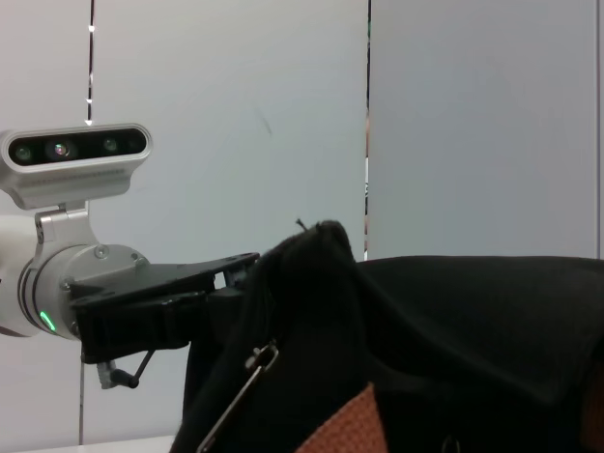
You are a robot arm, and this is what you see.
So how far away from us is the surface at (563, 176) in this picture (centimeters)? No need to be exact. about 60 centimeters
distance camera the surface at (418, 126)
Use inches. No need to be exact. about 32 inches
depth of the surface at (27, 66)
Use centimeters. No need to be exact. about 72 centimeters
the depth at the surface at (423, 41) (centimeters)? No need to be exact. about 81 centimeters
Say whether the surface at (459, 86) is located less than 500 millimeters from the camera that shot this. no
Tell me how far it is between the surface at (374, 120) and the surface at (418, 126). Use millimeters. about 112 millimeters
